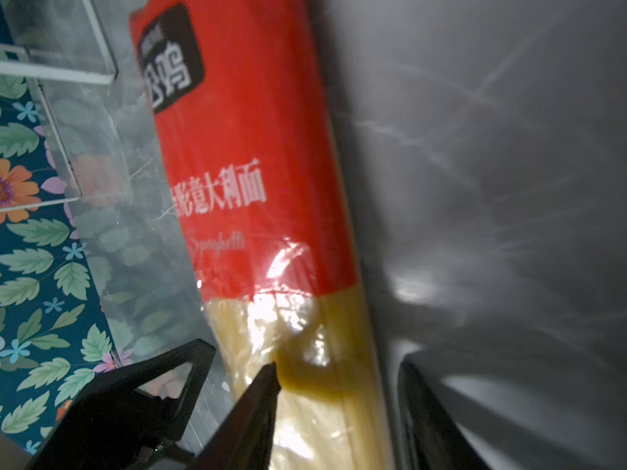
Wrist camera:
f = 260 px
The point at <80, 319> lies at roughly 606 mm from the camera.
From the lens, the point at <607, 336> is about 54 mm away.
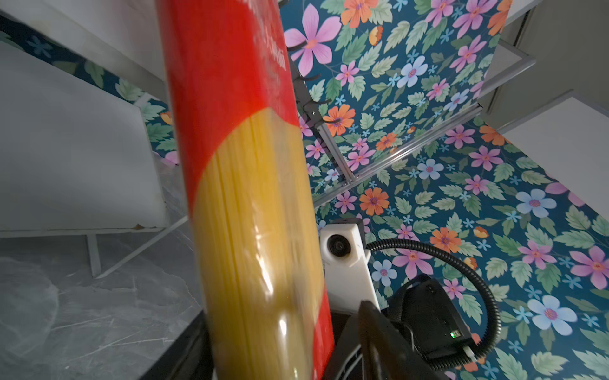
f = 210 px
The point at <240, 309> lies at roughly 69 mm from the camera.
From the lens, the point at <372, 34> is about 499 mm away.
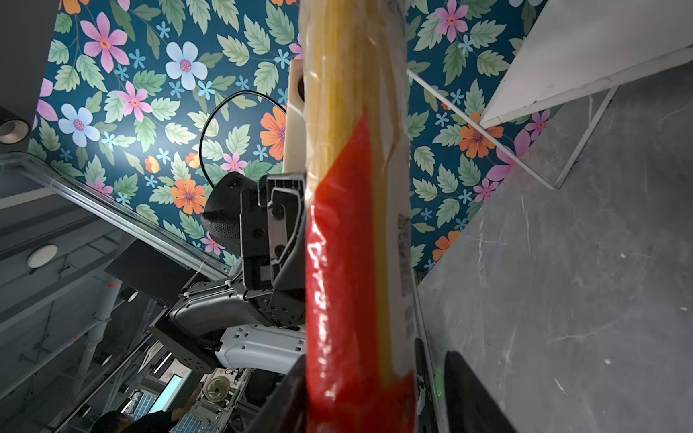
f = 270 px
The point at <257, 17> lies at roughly 562 mm from the camera.
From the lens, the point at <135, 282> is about 826 mm away.
